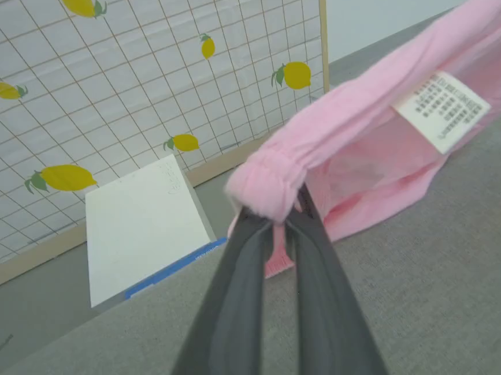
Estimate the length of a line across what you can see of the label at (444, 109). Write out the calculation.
Real span ≈ 2.4 cm
Endpoints: (421, 86), (467, 131)
Span in the image = √((467 − 421)² + (131 − 86)²) = 64 px
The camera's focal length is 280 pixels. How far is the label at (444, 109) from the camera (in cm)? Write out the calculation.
Depth = focal length × real span / span in the image = 280 × 2.4 / 64 = 10.5 cm
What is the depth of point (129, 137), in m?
0.621
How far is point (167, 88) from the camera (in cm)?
60.1
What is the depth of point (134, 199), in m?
0.616
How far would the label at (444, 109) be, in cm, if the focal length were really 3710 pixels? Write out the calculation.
Depth = focal length × real span / span in the image = 3710 × 2.4 / 64 = 139.1 cm
